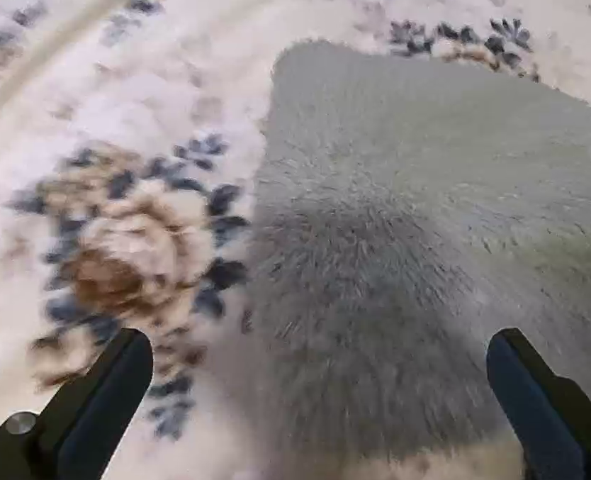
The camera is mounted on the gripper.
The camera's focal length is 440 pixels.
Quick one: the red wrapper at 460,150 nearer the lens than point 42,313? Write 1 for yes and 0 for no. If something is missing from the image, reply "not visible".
not visible

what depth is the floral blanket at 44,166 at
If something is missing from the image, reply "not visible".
~308 millimetres

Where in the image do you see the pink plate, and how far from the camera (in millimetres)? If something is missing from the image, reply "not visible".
not visible

